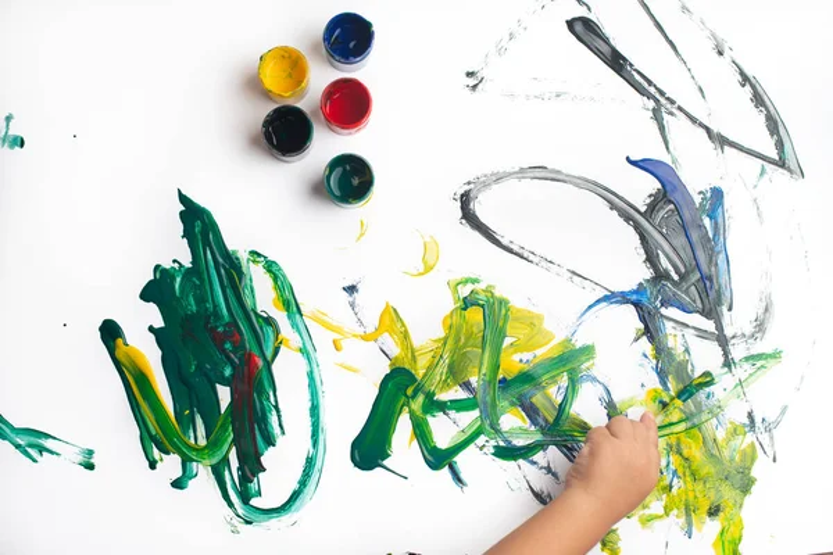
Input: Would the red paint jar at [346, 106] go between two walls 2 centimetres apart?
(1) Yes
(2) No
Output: 2
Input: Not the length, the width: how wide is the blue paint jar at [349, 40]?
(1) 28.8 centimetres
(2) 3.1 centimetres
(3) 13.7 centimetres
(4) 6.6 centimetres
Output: 2
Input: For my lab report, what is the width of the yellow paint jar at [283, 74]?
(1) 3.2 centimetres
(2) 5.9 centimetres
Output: 1
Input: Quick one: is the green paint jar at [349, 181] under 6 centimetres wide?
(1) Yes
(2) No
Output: 1
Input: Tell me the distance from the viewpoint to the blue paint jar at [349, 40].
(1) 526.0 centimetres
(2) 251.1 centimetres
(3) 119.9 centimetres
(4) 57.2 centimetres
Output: 4
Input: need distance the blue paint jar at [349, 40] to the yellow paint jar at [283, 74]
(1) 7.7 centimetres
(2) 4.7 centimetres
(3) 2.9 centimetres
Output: 2
